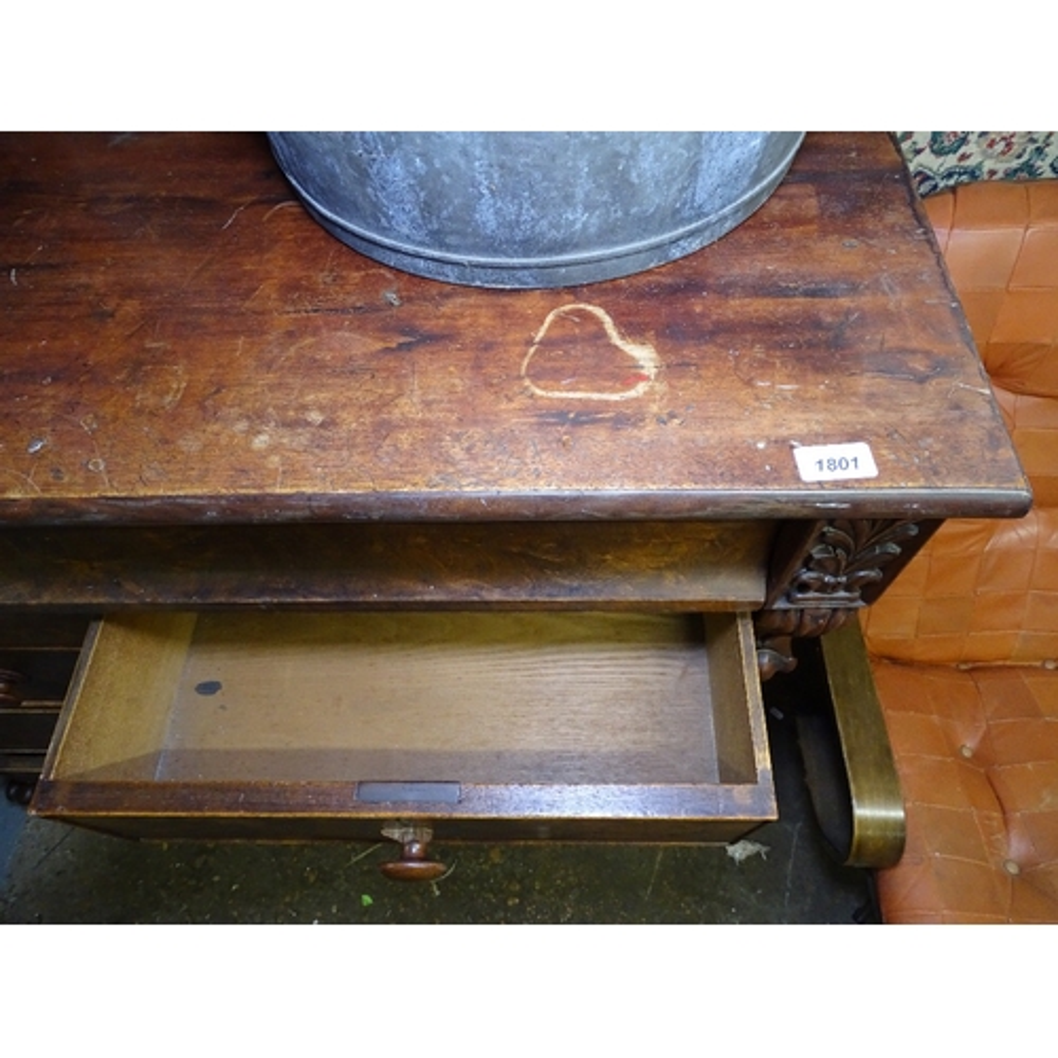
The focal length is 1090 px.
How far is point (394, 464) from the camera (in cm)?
61.6
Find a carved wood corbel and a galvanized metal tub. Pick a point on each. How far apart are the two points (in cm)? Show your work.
Carved wood corbel: at (828, 578), depth ≈ 69.2 cm
Galvanized metal tub: at (532, 199), depth ≈ 61.7 cm
Difference across the image ≈ 28.9 cm
Depth difference = 69.2 - 61.7 = 7.5 cm
Straight-line distance = sqrt(difference across the image^2 + depth difference^2) = sqrt(28.9^2 + 7.5^2) = 29.9 cm
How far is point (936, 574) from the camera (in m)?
0.988
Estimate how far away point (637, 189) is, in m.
0.626
